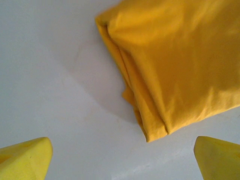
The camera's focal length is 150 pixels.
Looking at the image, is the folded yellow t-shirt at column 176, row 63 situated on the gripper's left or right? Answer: Right.
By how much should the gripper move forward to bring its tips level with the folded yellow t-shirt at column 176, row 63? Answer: 15 cm.
